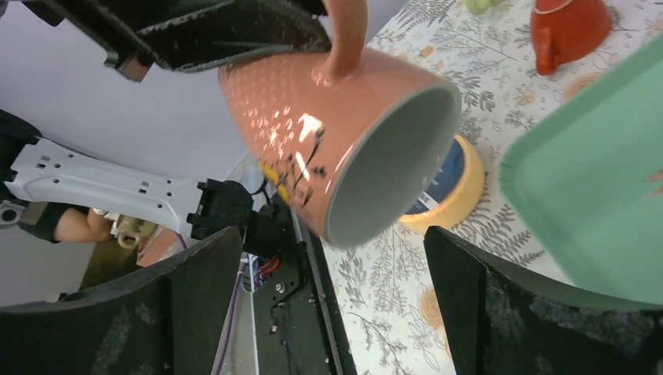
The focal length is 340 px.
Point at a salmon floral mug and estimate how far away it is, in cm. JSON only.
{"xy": [346, 115], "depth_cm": 11.1}
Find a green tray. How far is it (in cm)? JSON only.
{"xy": [578, 166], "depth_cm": 28.0}
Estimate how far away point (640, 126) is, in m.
0.260
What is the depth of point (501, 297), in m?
0.081
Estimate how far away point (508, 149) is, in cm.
31.3
